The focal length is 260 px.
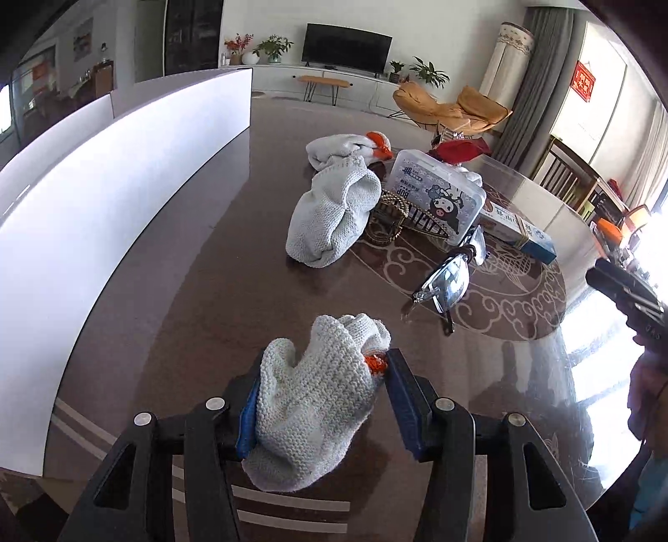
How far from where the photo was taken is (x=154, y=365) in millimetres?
119

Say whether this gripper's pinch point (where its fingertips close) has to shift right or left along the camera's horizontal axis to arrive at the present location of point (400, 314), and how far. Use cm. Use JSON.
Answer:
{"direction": "right", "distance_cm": 4.9}

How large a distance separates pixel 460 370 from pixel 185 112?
12.13 inches

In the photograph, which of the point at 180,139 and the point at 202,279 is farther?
the point at 180,139

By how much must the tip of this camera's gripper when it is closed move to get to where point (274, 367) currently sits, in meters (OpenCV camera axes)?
(-0.021, -0.003, -0.032)

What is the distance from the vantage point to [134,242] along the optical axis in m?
0.167

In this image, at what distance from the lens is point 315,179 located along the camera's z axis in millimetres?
169

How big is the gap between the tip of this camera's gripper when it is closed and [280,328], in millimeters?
34

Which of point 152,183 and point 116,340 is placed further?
point 152,183

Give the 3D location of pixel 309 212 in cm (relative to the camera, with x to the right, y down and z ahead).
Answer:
(-1.1, -4.9, 15.6)

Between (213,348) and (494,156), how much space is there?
3020 mm

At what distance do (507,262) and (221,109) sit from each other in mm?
367

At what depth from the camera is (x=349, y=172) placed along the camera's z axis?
15.7 cm

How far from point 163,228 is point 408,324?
207mm

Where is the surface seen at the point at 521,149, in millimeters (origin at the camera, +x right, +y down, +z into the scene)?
(1878, -1358, 1660)

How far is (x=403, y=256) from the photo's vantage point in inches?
7.91

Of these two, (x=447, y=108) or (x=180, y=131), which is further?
(x=447, y=108)

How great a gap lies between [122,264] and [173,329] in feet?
0.266

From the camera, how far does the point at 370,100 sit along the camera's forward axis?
2.084 meters

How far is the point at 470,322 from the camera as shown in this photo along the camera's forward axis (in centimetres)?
17.3

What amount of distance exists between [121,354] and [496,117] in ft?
7.570

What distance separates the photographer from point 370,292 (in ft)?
0.569

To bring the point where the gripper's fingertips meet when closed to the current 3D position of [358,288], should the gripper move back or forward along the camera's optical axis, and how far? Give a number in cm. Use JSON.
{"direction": "forward", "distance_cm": 4.3}

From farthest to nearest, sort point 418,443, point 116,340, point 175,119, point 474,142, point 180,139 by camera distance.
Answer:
1. point 474,142
2. point 180,139
3. point 175,119
4. point 116,340
5. point 418,443

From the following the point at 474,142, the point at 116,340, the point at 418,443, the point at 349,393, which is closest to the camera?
the point at 418,443

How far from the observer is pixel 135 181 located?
0.143 m

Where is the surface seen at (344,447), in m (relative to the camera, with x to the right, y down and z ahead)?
(0.007, 0.061, 0.086)
